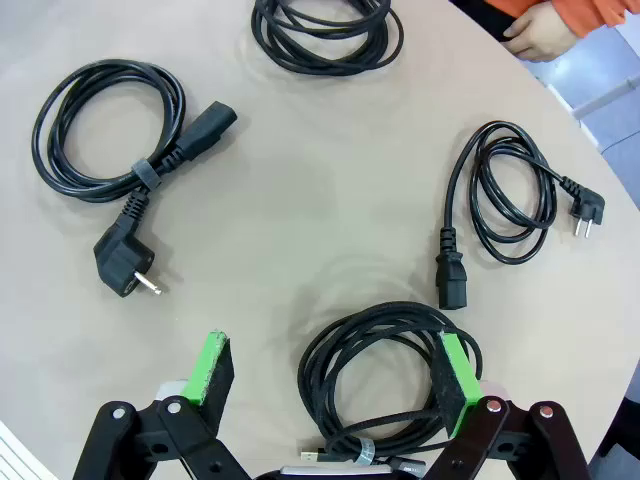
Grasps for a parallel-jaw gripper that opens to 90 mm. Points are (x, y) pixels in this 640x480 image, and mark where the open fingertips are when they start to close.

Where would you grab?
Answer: [[80, 235], [135, 151]]

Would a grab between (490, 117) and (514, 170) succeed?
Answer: Yes

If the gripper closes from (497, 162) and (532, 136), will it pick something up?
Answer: No

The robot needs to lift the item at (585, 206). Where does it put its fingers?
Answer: [[486, 268], [521, 206]]

